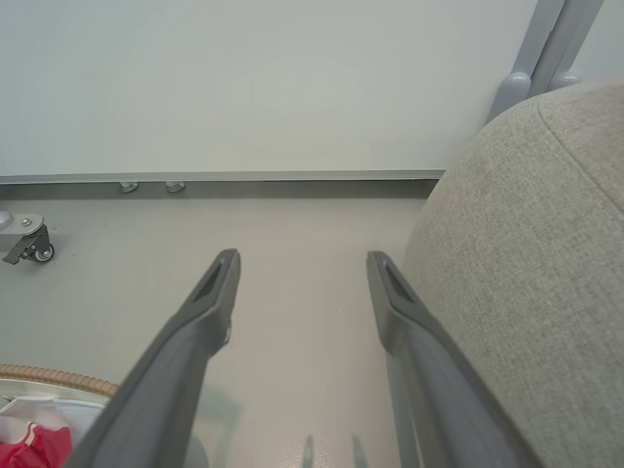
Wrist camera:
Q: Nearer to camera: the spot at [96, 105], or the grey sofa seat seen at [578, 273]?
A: The grey sofa seat seen at [578, 273].
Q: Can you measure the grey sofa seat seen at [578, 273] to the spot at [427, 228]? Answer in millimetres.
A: 125 mm.
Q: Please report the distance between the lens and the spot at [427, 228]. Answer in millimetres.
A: 253 mm.
